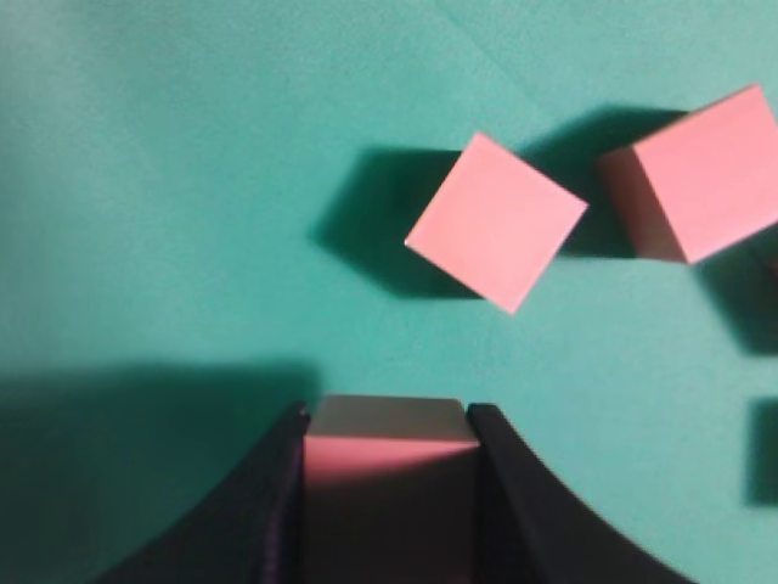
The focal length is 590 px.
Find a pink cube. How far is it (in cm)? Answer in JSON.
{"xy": [495, 224], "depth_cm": 13.7}
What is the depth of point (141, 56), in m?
0.165
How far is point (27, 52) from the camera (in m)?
0.165
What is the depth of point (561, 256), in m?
0.167
